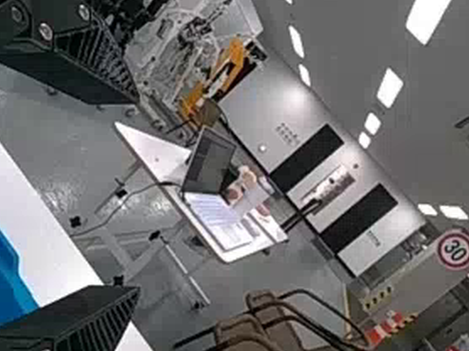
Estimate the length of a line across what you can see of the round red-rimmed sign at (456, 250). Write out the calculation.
Actual size ≈ 43.6 cm
Edges: (456, 233), (456, 269)
Size in pixels = 269 - 233 = 36 px
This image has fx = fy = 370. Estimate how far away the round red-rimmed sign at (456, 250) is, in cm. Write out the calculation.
Depth = focal length · actual size / size in pixels = 370 · 43.6 / 36 = 448.1 cm
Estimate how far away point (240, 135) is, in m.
8.511
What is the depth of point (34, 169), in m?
1.968
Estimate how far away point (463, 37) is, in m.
3.055
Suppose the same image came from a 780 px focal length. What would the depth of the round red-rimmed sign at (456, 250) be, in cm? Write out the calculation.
Depth = focal length · actual size / size in pixels = 780 · 43.6 / 36 = 944.7 cm
